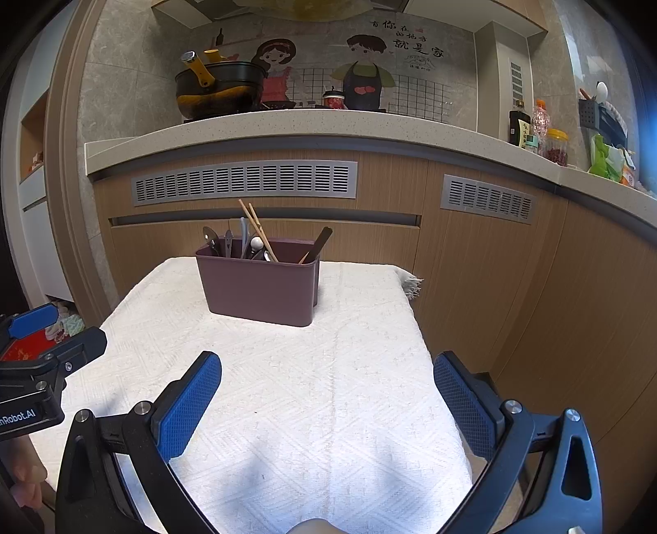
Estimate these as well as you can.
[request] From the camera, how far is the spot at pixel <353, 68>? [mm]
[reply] about 777 mm
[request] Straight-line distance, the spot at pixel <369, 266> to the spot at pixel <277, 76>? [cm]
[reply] about 91.7 cm
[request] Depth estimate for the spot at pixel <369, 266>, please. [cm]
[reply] about 55.9 cm
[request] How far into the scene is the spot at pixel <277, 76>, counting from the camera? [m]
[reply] about 0.803 m
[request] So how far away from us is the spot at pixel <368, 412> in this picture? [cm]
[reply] about 24.3 cm
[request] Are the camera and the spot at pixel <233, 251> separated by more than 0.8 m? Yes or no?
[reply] no
